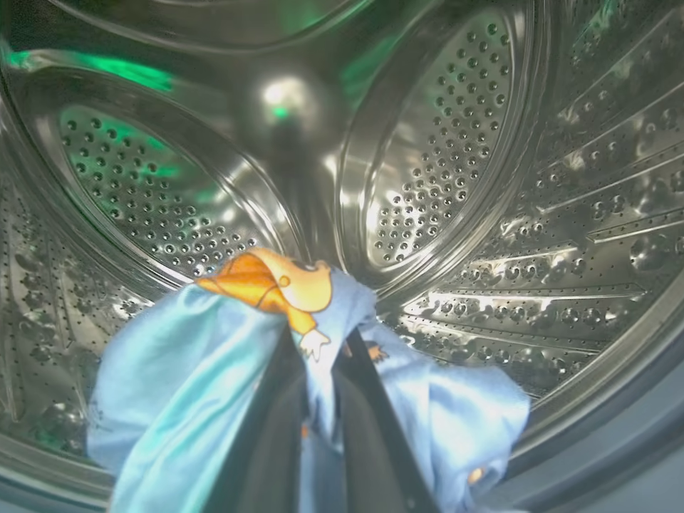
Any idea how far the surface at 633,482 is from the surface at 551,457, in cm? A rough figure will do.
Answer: 4 cm
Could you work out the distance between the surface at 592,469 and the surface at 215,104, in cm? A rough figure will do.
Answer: 35 cm
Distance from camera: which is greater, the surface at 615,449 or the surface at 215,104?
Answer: the surface at 215,104
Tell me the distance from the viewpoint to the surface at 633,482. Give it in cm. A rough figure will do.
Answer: 13 cm
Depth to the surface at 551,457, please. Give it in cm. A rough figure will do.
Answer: 16 cm
